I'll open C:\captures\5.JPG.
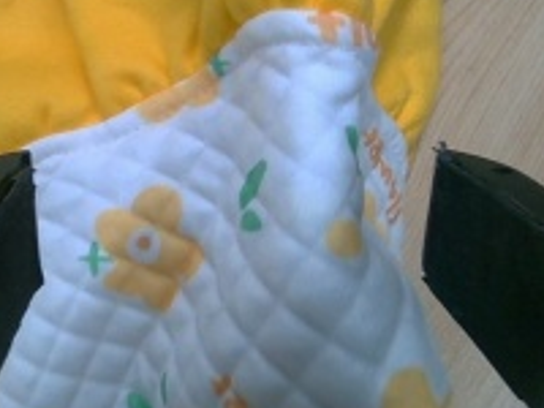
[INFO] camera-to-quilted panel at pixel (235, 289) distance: 11.9 centimeters
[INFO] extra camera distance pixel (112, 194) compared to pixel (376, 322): 3.3 centimeters
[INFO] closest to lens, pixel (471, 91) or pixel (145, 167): pixel (145, 167)
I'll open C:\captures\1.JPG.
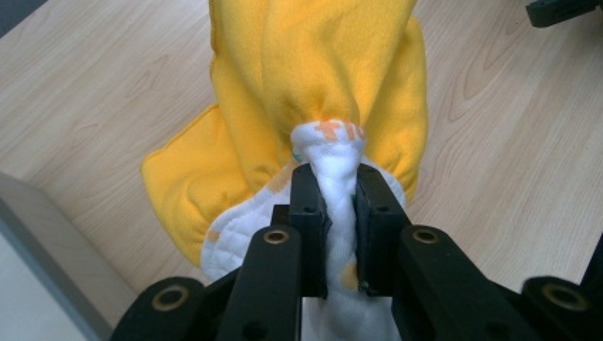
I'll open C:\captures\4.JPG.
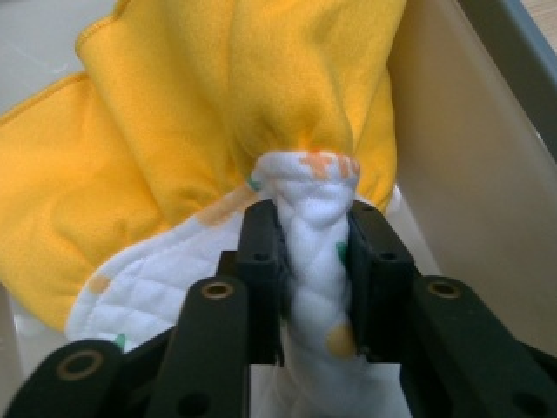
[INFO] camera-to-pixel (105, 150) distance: 13.7 centimeters
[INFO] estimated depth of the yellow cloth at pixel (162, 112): 11.1 centimeters
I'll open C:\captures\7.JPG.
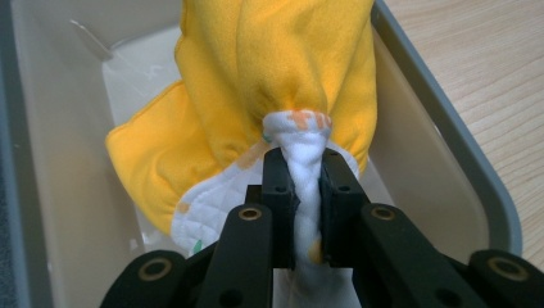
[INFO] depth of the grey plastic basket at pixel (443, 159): 13.3 centimeters
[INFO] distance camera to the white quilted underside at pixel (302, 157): 8.3 centimeters
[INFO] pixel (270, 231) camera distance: 6.5 centimeters
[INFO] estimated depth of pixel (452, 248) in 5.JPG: 10.1 centimeters
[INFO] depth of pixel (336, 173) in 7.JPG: 8.4 centimeters
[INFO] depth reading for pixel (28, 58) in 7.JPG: 15.7 centimeters
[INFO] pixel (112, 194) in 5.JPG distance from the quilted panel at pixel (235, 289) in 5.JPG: 4.3 centimeters
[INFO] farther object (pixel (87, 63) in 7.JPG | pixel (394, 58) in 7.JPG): pixel (87, 63) in 7.JPG
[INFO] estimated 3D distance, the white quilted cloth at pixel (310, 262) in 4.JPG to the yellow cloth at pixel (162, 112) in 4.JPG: 6.4 centimeters
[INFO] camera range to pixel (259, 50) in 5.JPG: 11.7 centimeters
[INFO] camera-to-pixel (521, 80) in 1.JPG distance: 27.8 centimeters
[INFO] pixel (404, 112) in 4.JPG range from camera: 14.6 centimeters
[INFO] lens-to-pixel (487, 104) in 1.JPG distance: 27.3 centimeters
